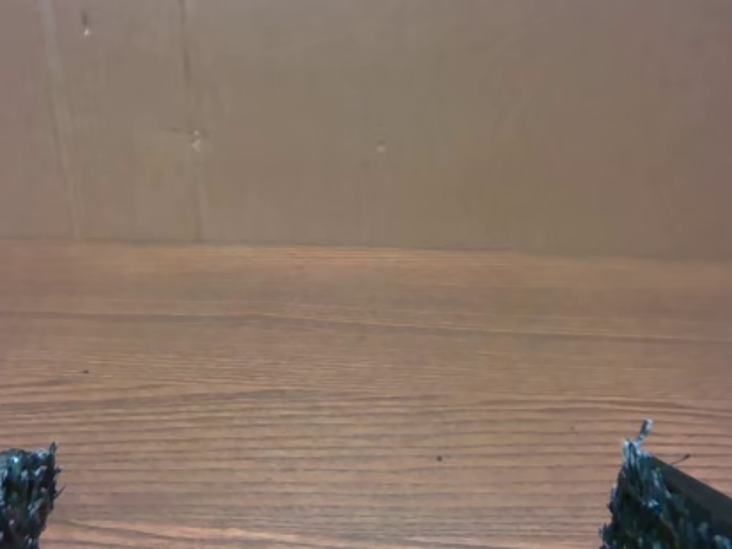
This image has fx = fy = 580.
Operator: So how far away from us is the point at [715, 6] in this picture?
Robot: It's 53.2 centimeters away.
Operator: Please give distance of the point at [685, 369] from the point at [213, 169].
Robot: Approximately 46.9 centimeters.
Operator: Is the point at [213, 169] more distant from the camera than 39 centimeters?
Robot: yes
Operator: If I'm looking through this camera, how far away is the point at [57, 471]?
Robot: Close to 32.1 centimeters.
